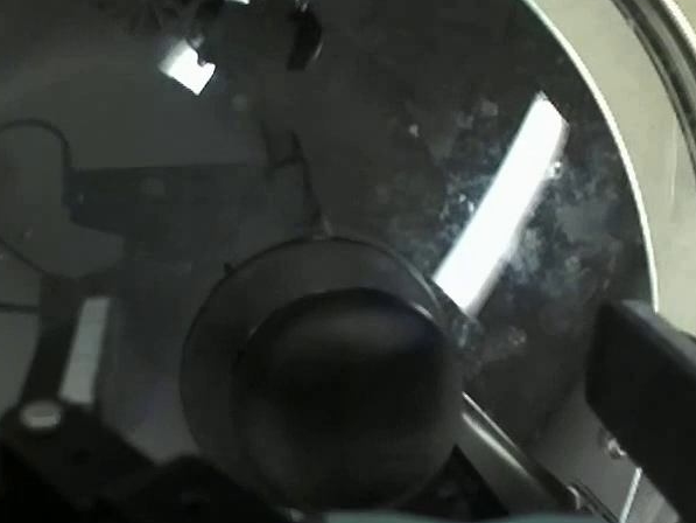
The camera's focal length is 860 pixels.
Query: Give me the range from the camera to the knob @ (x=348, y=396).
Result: 15.5 cm
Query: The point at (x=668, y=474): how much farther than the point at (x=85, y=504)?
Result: 5.3 cm
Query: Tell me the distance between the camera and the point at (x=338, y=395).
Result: 15.4 cm
